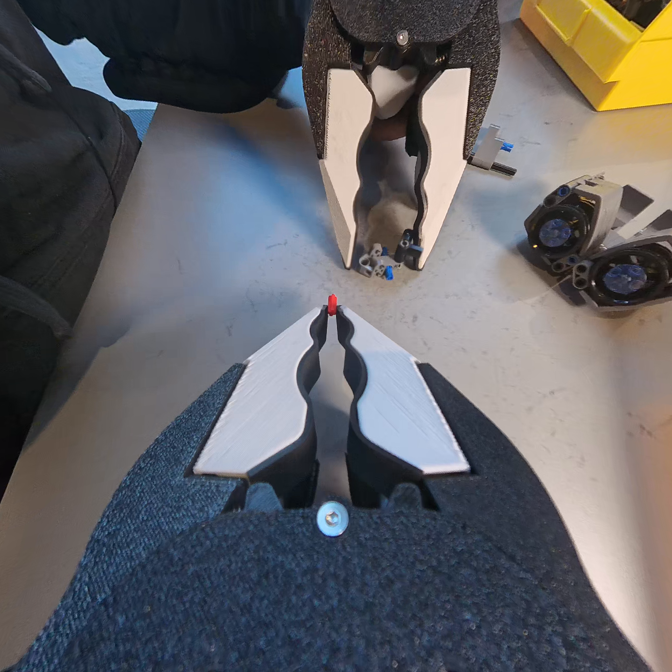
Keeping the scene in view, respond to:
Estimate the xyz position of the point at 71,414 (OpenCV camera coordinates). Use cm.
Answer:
(-15.0, 4.5, 16.0)

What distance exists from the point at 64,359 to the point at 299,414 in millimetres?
185

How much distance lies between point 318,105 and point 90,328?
0.19m

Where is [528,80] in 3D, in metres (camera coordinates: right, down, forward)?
(0.190, -0.251, 0.278)

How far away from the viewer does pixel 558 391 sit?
0.519ft

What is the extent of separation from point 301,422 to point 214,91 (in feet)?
1.07

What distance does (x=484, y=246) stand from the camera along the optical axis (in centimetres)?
20.0

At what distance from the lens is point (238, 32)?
0.758 ft

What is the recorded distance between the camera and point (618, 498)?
137mm

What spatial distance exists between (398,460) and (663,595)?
0.16 metres

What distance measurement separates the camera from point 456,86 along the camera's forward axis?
0.15 meters

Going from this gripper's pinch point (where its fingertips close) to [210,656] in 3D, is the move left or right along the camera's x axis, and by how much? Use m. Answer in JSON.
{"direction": "left", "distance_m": 0.017}

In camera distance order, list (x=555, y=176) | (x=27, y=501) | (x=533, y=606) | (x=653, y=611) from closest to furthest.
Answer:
(x=533, y=606) < (x=653, y=611) < (x=27, y=501) < (x=555, y=176)

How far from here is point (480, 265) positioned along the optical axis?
194mm

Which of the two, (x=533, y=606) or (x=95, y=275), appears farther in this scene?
(x=95, y=275)

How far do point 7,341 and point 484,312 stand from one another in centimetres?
26.4

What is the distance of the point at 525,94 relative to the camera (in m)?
0.27

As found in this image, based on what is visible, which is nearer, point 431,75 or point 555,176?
point 431,75

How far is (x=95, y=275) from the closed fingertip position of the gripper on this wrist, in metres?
0.18

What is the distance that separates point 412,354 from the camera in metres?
0.17

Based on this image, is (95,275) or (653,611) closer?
(653,611)

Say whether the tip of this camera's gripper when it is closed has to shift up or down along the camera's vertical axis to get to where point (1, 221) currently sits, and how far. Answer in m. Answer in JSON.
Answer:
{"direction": "up", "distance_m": 0.044}

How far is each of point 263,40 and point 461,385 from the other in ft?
1.02

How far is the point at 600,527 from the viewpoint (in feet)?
0.43

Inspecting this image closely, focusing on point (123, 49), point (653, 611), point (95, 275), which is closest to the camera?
point (653, 611)

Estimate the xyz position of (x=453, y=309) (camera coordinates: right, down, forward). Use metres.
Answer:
(0.075, -0.017, 0.180)

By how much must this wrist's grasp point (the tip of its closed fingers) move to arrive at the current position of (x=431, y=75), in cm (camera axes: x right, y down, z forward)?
(5.2, -12.8, 0.1)
